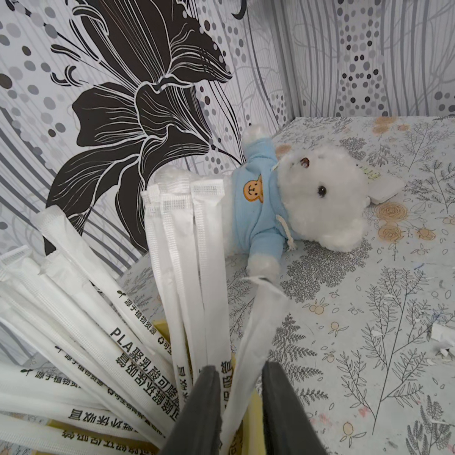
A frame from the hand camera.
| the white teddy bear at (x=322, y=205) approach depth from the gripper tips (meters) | 0.228 |
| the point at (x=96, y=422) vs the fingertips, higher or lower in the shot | lower |
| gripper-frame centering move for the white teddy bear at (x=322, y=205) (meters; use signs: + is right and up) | [+0.102, -0.029] |
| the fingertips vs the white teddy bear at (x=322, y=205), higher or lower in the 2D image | lower |
